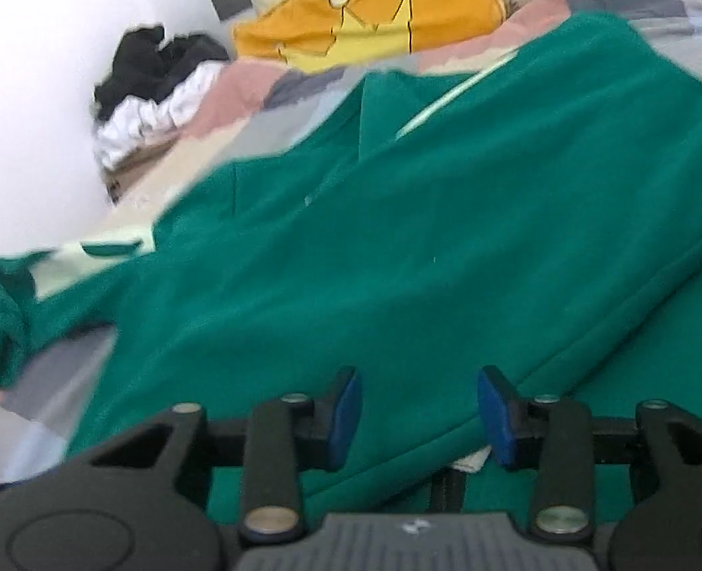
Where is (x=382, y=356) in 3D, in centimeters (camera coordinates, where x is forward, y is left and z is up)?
(19.9, -1.3, -2.9)

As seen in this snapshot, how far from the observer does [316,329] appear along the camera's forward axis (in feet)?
0.727

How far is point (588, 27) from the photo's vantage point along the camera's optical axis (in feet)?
0.957

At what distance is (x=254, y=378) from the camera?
0.751 ft

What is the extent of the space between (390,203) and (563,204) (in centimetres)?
8.8

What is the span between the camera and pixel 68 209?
1.211 metres

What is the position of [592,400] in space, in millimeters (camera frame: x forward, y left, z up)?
(159, -85, -43)

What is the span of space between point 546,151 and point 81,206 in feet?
4.430

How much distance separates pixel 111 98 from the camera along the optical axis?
1.193 meters

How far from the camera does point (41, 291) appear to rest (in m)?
0.539

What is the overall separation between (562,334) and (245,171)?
15.45 inches

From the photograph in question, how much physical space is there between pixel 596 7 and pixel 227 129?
2.191 ft

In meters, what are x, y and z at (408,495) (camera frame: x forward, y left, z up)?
(0.169, -0.019, -0.077)

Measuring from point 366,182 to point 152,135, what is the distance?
1.110 metres

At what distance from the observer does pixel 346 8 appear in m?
0.904

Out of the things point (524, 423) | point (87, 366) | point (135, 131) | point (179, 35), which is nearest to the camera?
point (524, 423)

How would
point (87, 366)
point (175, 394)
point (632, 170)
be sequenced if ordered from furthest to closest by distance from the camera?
point (87, 366), point (175, 394), point (632, 170)

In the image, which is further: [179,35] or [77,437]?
[179,35]

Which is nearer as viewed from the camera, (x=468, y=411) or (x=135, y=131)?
(x=468, y=411)

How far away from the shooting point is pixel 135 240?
0.549m

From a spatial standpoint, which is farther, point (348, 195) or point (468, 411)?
point (348, 195)

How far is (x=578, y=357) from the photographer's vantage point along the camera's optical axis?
163 millimetres

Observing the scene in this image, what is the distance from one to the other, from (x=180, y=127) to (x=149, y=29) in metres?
0.425
